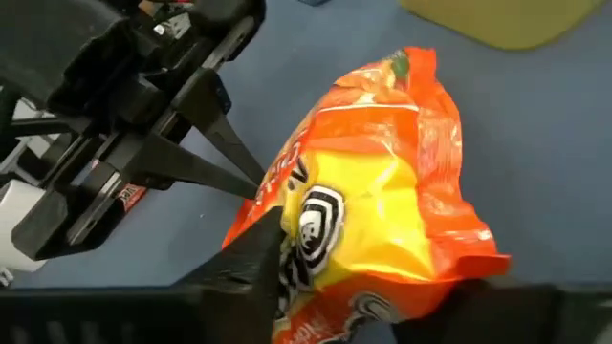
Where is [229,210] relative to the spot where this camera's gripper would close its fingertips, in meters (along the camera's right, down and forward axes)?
(-0.063, 0.009, 0.104)

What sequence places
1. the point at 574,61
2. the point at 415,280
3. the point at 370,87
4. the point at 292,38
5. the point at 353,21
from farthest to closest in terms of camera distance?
the point at 292,38 → the point at 353,21 → the point at 574,61 → the point at 370,87 → the point at 415,280

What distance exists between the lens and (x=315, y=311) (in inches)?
3.49

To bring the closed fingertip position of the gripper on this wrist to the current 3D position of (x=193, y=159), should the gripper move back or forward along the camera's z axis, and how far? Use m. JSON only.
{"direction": "forward", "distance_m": 0.060}

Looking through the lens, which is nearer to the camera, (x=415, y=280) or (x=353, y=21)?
(x=415, y=280)

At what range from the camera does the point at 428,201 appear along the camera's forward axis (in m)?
0.076

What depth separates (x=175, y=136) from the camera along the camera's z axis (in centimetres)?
18.5

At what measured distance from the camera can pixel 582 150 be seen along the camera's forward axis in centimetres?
10.9

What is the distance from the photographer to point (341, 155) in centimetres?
8.5

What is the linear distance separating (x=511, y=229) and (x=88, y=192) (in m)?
0.195

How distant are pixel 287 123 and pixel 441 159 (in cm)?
14.9

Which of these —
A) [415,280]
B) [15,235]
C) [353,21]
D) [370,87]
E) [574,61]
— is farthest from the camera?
[353,21]

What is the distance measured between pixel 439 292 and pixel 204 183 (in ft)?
0.455

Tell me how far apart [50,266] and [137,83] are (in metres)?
0.345

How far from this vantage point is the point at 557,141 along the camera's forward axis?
4.53 inches

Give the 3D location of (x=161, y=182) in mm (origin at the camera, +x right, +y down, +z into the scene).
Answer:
(-85, 7, 183)

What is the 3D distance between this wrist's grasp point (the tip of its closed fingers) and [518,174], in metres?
0.073

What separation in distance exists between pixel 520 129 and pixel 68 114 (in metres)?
0.195

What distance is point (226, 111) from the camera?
0.658 ft

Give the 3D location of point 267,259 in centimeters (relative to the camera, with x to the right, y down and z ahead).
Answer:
(-0.9, 2.1, 7.2)

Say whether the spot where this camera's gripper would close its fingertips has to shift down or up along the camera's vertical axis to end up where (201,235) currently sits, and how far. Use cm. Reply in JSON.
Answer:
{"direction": "down", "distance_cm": 2.8}

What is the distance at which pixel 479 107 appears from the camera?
0.461ft

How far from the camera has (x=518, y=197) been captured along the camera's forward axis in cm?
11.4

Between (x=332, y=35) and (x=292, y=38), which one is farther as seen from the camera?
(x=292, y=38)

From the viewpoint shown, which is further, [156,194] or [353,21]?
[156,194]

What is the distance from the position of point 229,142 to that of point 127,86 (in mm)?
57

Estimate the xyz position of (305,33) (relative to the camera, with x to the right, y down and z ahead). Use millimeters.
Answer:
(0, -120, 274)
